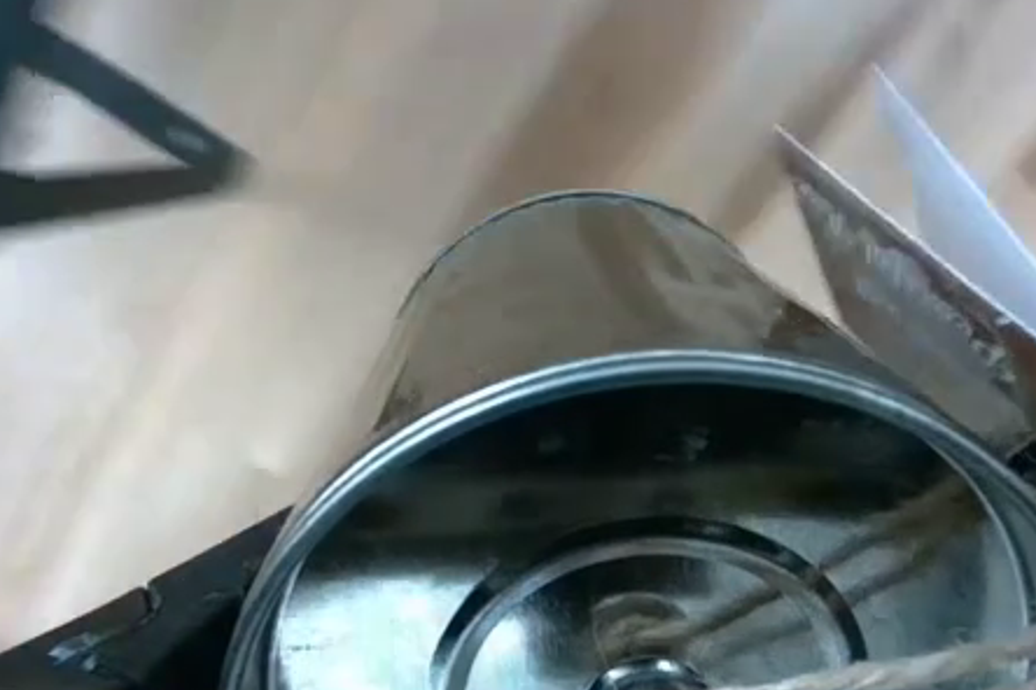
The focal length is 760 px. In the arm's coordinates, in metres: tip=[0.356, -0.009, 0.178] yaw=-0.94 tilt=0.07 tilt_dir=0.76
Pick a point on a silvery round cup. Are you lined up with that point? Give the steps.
Silvery round cup: pixel (656, 565)
Where the gripper would land: (613, 544)
Offset right in the picture: about 0.002 m
Offset up in the picture: about 0.012 m, ignoring height (the point only appears below the landing spot because of the viewpoint)
Picture right, in the arm's axes = (cos(yaw), sin(yaw)) = (cos(-0.94), sin(-0.94)) = (0.590, -0.808)
Picture up, in the arm's axes = (-sin(yaw), cos(yaw)) = (0.808, 0.590)
Move = offset right * picture right + offset up * picture up = 0.002 * (0.590, -0.808) + 0.012 * (0.808, 0.590) = (0.011, 0.005) m
Goal = tip + move = (0.356, -0.009) + (0.011, 0.005) = (0.367, -0.004) m
Distance to move = sqrt(0.011^2 + 0.005^2) = 0.012 m
Lined up (within 0.02 m)? 0.012 < 0.02, so yes
